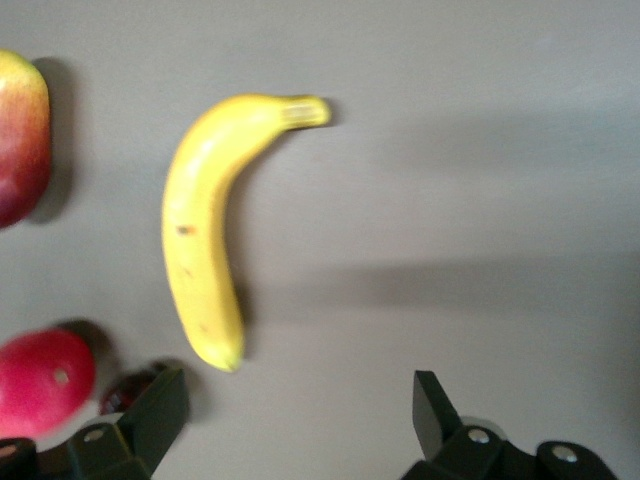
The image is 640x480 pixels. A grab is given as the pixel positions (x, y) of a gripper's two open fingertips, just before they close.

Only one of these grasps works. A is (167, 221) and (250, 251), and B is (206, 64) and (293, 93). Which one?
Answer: A

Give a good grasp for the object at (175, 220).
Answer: [[157, 196], [259, 243]]

